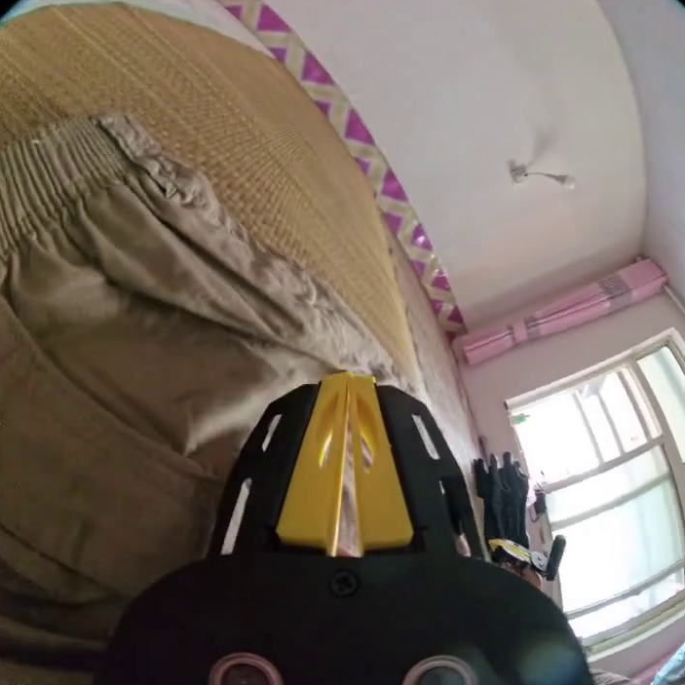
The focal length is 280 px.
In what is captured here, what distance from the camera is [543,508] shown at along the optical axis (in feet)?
5.11

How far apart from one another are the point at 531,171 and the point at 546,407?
2.03 metres

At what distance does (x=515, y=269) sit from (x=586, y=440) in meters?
1.68

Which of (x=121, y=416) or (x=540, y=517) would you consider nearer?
(x=121, y=416)

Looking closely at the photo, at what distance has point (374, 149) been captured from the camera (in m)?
1.53

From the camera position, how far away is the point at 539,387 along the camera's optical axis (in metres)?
2.11

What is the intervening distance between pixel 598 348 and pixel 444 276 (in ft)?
5.43

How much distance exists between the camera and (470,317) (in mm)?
2662

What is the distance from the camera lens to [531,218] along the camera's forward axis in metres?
1.83

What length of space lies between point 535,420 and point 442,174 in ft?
7.27

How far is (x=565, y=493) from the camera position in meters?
1.60

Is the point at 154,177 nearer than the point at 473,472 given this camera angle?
Yes

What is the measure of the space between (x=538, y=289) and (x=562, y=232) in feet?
2.17

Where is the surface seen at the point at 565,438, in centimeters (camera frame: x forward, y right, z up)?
(185.3, 198.7, -80.3)

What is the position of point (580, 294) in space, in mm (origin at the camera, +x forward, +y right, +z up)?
(2041, 2268, 527)

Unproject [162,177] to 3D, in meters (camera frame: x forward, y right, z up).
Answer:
(0.171, -0.141, 0.133)

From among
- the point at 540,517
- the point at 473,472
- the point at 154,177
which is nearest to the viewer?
the point at 154,177

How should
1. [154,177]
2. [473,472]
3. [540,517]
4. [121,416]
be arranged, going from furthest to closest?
[540,517] → [473,472] → [154,177] → [121,416]

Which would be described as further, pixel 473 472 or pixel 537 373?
pixel 537 373

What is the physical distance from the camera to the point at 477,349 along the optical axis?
2.50 metres

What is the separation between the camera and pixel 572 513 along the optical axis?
1.48m

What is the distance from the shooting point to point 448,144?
1499 mm

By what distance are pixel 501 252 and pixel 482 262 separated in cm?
18.9
